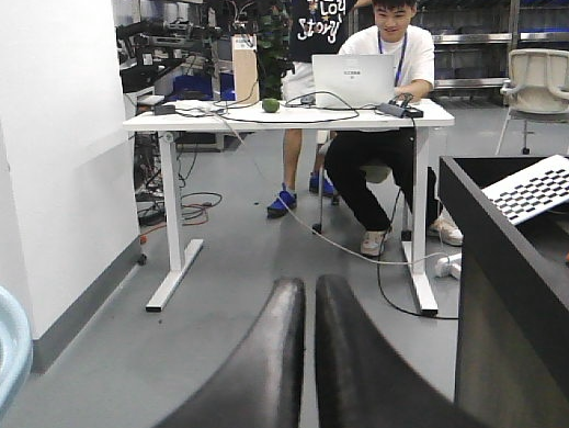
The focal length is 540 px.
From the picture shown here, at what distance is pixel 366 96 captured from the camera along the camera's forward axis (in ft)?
7.19

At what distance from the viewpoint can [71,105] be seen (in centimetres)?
191.9

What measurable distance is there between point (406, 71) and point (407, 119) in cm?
43.4

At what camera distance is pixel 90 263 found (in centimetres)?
211.6

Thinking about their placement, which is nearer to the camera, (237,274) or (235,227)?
(237,274)

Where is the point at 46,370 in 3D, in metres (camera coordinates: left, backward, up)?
(0.775, -1.850, -0.508)

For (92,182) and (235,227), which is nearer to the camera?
(92,182)

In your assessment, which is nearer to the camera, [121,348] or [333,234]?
[121,348]

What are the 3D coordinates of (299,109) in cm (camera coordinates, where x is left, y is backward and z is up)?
(-6.2, -222.8, 43.6)

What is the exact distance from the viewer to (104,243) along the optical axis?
2.24 metres

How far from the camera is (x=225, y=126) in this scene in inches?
78.63

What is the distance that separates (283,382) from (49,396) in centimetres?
188.1

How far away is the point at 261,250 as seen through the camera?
263.6 centimetres

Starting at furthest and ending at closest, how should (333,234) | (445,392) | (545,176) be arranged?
(333,234) → (445,392) → (545,176)

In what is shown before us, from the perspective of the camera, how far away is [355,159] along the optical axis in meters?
2.52

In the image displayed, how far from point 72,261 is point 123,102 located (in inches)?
29.38

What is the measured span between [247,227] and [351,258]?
25.74 inches

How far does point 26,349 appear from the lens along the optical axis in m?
0.29

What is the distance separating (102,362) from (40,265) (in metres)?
0.39

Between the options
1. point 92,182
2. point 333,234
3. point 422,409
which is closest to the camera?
point 422,409

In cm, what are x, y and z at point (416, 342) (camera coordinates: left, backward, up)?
(-44.5, -185.8, -43.6)

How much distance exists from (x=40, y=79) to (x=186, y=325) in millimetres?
991

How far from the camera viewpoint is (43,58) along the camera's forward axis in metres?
1.74
